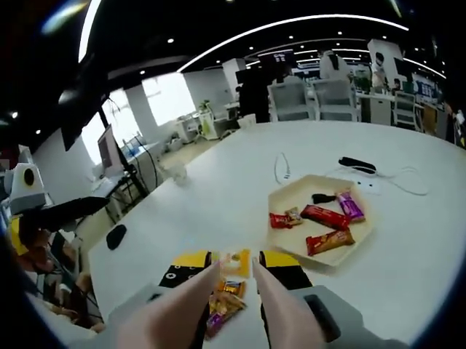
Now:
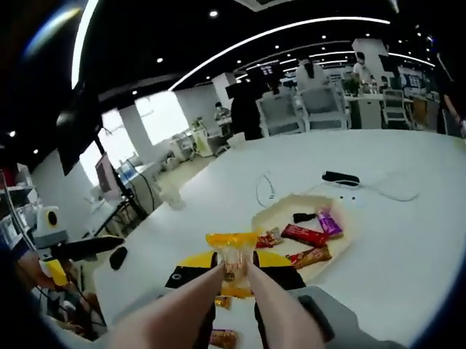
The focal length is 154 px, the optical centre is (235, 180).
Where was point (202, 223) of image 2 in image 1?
[211, 200]
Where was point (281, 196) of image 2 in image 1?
[298, 176]
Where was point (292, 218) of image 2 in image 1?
[311, 199]
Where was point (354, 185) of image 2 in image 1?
[370, 172]
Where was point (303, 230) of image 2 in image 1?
[324, 211]
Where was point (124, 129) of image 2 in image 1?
[130, 108]
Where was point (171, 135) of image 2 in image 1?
[177, 117]
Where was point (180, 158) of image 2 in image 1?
[185, 139]
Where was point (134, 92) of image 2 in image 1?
[141, 72]
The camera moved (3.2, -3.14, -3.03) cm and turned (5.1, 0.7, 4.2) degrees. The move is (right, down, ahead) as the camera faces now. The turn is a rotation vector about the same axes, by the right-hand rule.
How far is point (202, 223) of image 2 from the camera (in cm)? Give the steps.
Match in image 1: (211, 200)
Lens distortion: small
Without the rotation = (211, 200) rotated by (-5.1, -0.7, -4.2) degrees = (211, 216)
Parallax in x = 211 − 202 = 9 px, too small to triangulate
Depth by eye ≈ 43.2 cm
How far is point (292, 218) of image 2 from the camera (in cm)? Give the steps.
Match in image 1: (311, 199)
Lens distortion: too large to triangulate
Depth by eye ≈ 32.4 cm
